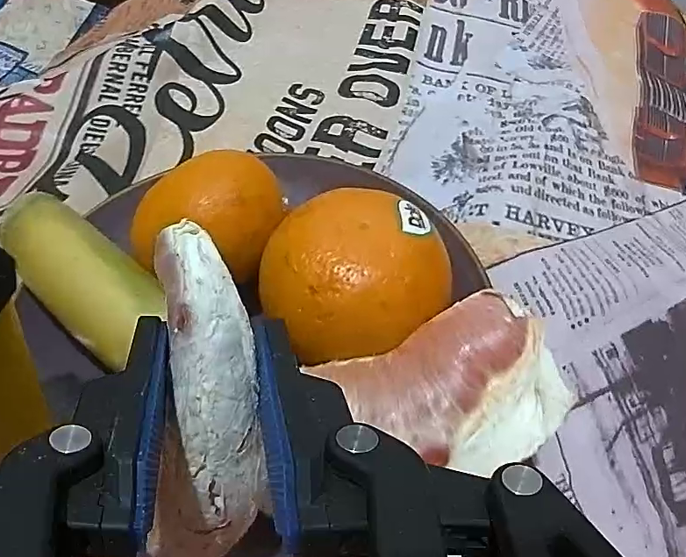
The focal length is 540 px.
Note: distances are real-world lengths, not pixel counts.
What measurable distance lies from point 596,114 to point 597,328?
171 millimetres

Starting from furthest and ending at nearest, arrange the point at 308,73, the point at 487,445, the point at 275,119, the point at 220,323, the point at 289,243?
1. the point at 308,73
2. the point at 275,119
3. the point at 289,243
4. the point at 487,445
5. the point at 220,323

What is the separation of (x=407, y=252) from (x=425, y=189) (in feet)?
0.376

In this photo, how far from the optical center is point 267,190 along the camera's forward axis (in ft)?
0.654

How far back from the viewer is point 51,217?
18.7 cm

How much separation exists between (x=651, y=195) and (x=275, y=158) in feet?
0.693

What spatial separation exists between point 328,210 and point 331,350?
4.6 centimetres

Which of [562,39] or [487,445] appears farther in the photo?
[562,39]

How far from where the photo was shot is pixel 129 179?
0.271m

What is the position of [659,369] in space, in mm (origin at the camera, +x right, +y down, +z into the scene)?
(135, 41, 199)

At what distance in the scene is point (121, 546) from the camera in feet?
0.212

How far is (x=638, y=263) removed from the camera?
231mm

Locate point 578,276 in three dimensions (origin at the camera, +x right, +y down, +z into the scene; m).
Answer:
(0.105, 0.002, 0.224)

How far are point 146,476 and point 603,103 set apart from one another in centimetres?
35.4

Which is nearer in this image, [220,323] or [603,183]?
[220,323]

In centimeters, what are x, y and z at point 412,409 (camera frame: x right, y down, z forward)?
(2.1, 3.8, 15.4)

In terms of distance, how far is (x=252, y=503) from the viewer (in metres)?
0.105

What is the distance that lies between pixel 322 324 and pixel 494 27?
323 millimetres

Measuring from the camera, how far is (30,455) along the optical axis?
68mm

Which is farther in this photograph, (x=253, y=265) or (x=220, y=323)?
(x=253, y=265)

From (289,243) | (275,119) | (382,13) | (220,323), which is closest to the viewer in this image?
(220,323)

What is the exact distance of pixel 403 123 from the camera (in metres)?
0.323

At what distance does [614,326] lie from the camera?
21.1 cm
